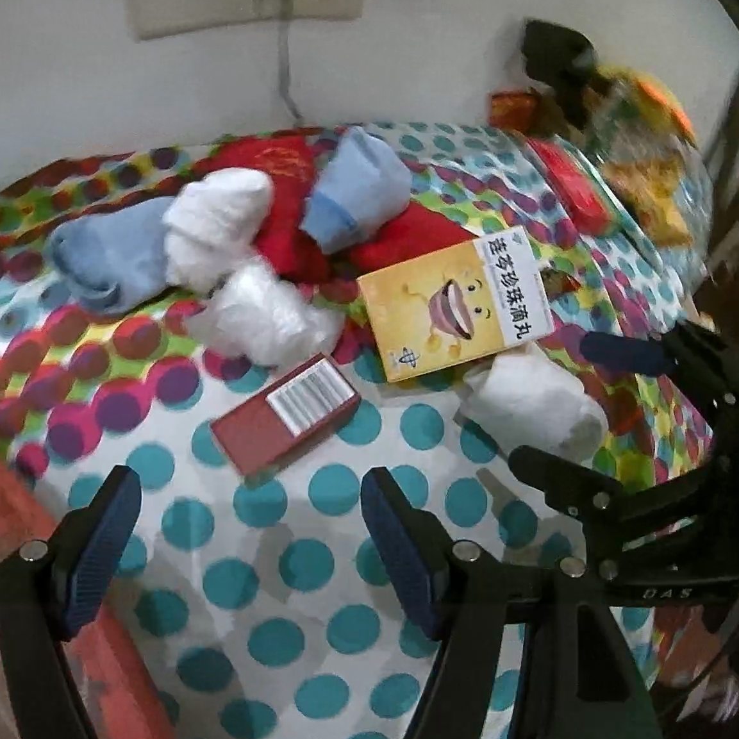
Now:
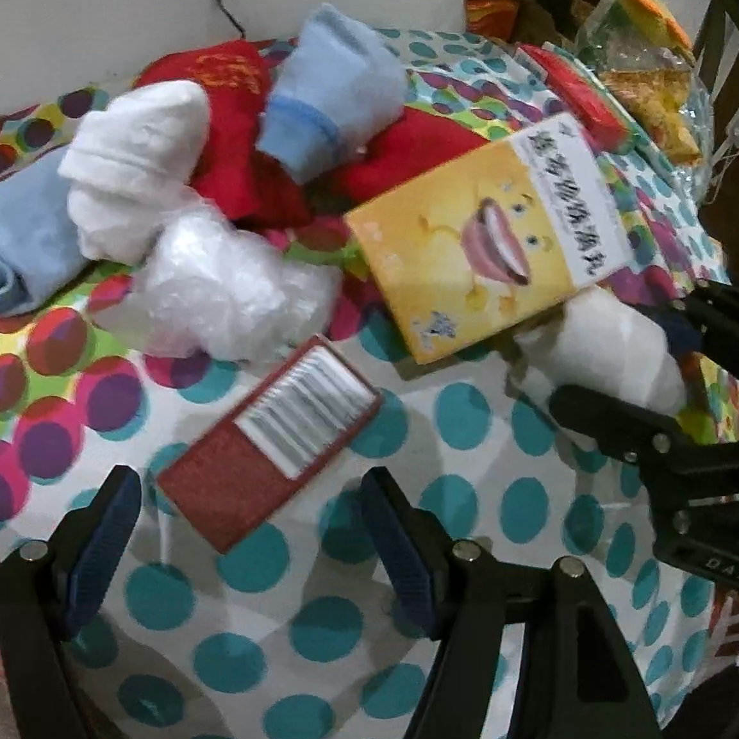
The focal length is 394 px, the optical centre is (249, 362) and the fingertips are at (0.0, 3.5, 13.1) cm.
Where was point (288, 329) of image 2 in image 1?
[306, 347]
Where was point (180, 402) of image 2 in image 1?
[225, 390]
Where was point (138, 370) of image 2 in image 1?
[197, 365]
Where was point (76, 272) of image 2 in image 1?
[158, 292]
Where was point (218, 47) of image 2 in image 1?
[280, 140]
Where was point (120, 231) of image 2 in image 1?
[200, 268]
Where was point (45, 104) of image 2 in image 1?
[138, 153]
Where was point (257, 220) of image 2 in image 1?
[294, 275]
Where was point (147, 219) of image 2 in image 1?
[221, 263]
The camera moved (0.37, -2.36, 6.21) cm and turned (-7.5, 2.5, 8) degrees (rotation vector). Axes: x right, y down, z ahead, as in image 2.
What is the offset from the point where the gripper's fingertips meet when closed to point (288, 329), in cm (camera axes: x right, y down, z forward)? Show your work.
Match in image 1: (306, 347)
Lens distortion: small
With the camera's turn undone = (306, 347) rotated by (7.5, -2.5, -8) degrees = (283, 288)
Parallax in y = 288 − 329 = -41 px
Pixels from centre = 288 − 362 = -74 px
Depth = (focal length × move down − pixels from centre × move ahead) ÷ parallax = (394 × (-2.36) − (-74) × 6.21) ÷ (-41) = (-929.84 − (-459.54)) ÷ (-41) = -470.3 ÷ (-41) = 11.5 cm
Right of the camera = (x − centre x) × depth ÷ focal length = (288 − 249) × 11.5 ÷ 394 = 1.1 cm
Down from the camera = (y − centre y) × depth ÷ focal length = (329 − 362) × 11.5 ÷ 394 = -1.0 cm
From the fingertips = (right, down, depth) − fingertips = (1.1, -1.0, 11.5) − (0.0, 3.5, 13.1) = (1.1, -4.5, -1.6) cm
Between the fingers? no
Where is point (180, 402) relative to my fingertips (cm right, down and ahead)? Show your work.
Match in image 1: (225, 390)
Lens distortion: small
With the camera's turn undone = (225, 390) rotated by (7.5, -2.5, -8) degrees = (208, 343)
Parallax in y = 343 − 402 = -59 px
Pixels from centre = 343 − 362 = -19 px
Depth = (focal length × move down − pixels from centre × move ahead) ÷ parallax = (394 × (-2.36) − (-19) × 6.21) ÷ (-59) = (-929.84 − (-117.99)) ÷ (-59) = -811.85 ÷ (-59) = 13.8 cm
Right of the camera = (x − centre x) × depth ÷ focal length = (180 − 249) × 13.8 ÷ 394 = -2.4 cm
Down from the camera = (y − centre y) × depth ÷ focal length = (402 − 362) × 13.8 ÷ 394 = 1.4 cm
From the fingertips = (right, down, depth) − fingertips = (-2.4, 1.4, 13.8) − (0.0, 3.5, 13.1) = (-2.4, -2.1, 0.7) cm
Between the fingers? maybe
